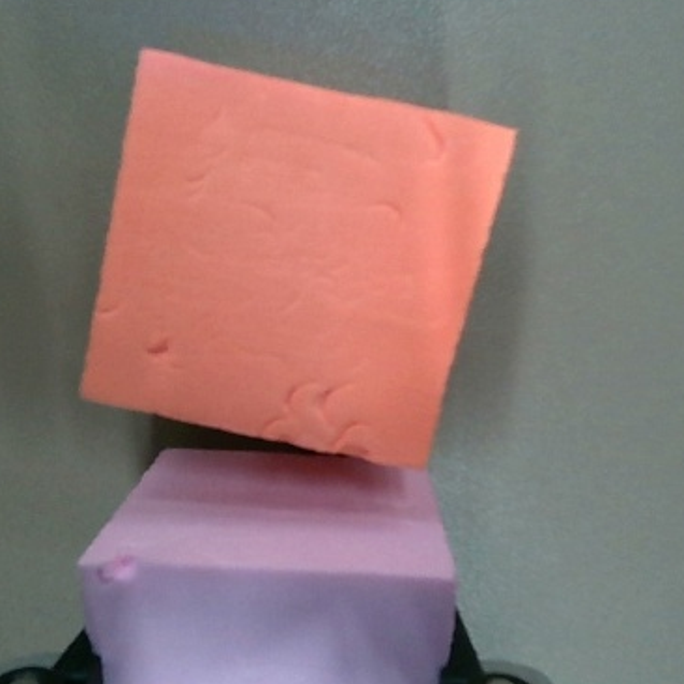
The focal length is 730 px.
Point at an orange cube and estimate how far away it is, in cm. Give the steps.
Pixel: (296, 258)
Endpoints: (111, 224), (470, 300)
Span in pixels = √((470 - 111)² + (300 - 224)²) = 367 px
Physical span ≈ 6.1 cm
Depth = focal length · physical span / span in pixels = 730 · 6.1 / 367 = 12.1 cm
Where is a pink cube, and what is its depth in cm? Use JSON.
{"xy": [268, 662], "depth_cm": 12.1}
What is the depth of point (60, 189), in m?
0.176
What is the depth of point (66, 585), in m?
0.198
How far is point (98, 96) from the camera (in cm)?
17.2
